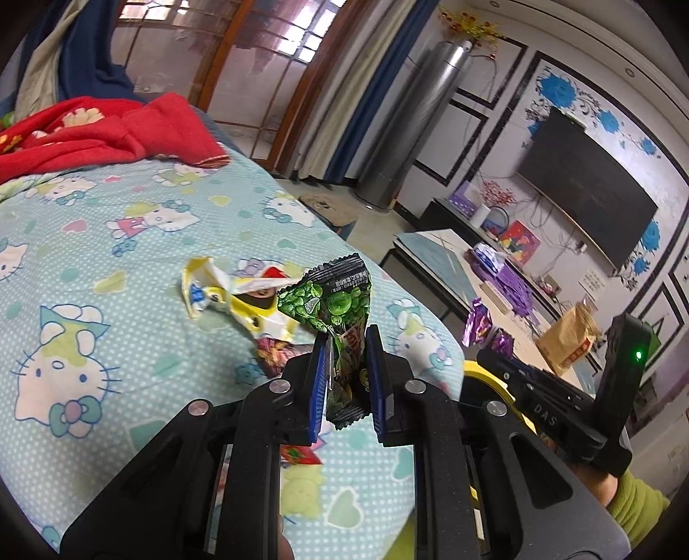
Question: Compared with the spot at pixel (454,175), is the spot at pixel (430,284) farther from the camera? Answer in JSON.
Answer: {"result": false}

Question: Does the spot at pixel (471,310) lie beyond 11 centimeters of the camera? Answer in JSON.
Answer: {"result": true}

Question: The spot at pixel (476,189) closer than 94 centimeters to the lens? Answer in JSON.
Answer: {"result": false}

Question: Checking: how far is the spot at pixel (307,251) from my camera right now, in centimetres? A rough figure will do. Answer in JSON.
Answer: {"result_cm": 35}

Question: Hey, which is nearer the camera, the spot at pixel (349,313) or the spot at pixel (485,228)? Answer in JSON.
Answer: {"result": "spot at pixel (349,313)"}

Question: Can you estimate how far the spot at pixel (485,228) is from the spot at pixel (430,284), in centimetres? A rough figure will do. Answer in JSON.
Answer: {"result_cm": 154}

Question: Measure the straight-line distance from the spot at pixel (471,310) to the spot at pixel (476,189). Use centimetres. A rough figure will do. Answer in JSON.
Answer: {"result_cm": 222}

